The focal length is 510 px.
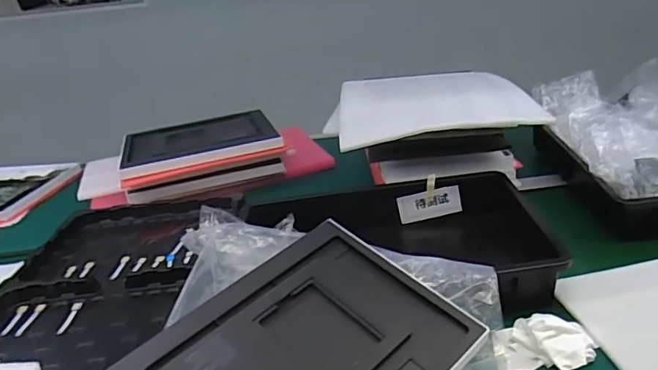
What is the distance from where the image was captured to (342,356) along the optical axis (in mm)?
509

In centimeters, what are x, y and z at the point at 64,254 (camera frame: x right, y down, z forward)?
(-40.7, 11.1, 84.7)

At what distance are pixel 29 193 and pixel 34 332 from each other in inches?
21.88

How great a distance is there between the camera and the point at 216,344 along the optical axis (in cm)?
52.9

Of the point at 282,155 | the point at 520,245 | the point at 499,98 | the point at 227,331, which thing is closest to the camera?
the point at 227,331

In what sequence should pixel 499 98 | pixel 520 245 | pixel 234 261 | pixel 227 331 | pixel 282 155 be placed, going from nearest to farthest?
1. pixel 227 331
2. pixel 234 261
3. pixel 520 245
4. pixel 499 98
5. pixel 282 155

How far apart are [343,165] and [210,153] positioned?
11.05 inches

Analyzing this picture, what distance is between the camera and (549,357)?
523mm

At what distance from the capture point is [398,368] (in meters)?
0.494

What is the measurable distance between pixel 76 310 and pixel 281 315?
33.4 cm

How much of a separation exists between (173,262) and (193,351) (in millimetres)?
296

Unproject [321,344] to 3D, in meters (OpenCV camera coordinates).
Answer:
(-0.007, 0.165, 0.523)

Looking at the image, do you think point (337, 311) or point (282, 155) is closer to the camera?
point (337, 311)

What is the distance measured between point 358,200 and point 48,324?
18.17 inches

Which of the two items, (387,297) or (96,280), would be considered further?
(96,280)

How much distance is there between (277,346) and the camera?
0.525 m

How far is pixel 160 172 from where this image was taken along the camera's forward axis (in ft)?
3.279

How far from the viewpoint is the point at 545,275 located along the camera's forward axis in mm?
627

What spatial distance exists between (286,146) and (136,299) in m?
0.442

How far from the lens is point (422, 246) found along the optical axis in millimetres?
870

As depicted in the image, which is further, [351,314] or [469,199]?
[469,199]

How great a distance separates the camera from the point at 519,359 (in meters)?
0.541

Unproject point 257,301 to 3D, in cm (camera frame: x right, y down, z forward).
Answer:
(-7.7, 12.8, 56.8)
